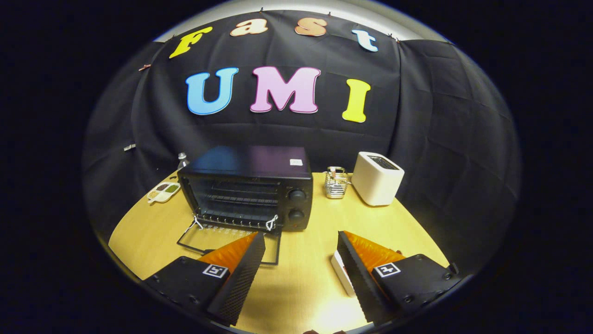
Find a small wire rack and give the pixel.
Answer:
[336, 183]

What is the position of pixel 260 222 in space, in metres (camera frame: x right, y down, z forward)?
(-0.103, 0.143, 0.357)

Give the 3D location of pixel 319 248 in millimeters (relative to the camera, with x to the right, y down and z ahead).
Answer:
(46, 218, 336)

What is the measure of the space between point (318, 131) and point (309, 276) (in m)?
0.777

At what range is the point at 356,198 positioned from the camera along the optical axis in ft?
1.800

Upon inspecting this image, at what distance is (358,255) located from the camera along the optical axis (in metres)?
0.091

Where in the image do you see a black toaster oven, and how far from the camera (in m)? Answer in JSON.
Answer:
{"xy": [250, 190], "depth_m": 0.456}

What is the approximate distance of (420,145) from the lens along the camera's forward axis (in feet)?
2.599

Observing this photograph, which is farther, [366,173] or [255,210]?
[366,173]

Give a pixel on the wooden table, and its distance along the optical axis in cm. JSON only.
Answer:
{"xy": [305, 279], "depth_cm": 24.9}

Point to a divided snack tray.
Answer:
(163, 191)

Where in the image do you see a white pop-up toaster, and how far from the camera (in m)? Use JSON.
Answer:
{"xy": [377, 178], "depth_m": 0.471}

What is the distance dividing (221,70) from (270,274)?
3.360 feet

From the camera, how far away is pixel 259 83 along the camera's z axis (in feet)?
2.131

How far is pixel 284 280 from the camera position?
244mm

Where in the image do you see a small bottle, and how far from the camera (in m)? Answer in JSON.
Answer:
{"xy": [182, 161], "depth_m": 0.407}

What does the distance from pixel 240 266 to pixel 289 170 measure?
0.265 meters

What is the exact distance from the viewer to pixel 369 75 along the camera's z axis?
0.687m

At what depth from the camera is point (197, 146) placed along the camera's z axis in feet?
2.347

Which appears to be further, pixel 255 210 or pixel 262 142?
pixel 262 142

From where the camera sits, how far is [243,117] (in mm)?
725

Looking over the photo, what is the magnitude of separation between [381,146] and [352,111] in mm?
351

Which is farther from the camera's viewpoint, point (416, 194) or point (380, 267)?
point (416, 194)
